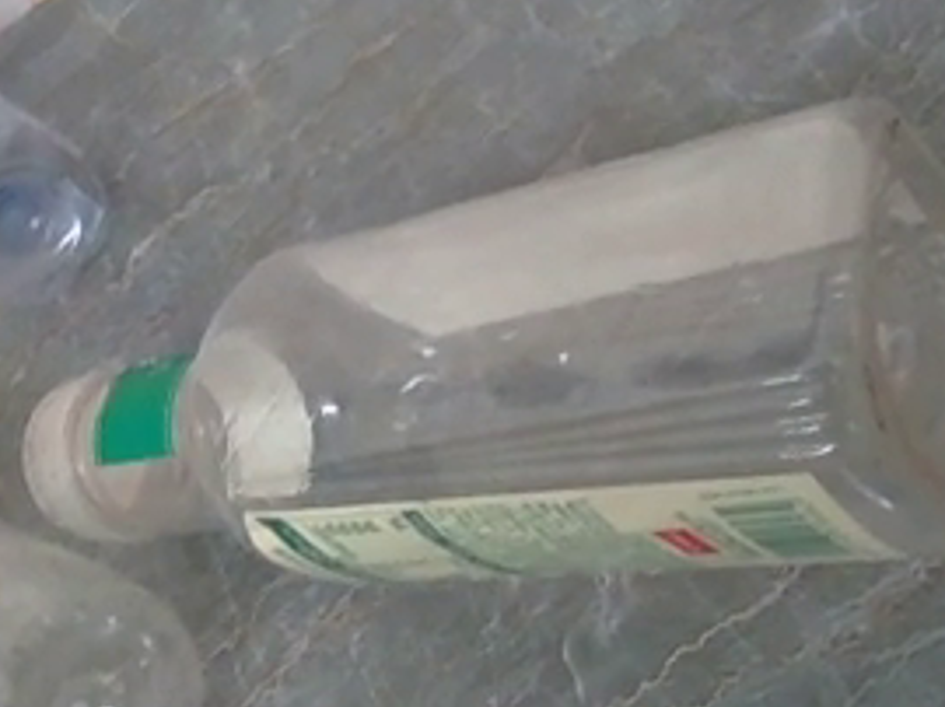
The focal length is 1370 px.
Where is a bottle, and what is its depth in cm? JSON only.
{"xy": [712, 351], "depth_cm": 18.8}
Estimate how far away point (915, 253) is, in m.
0.20
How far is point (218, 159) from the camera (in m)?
0.39
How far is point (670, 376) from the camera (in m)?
0.19
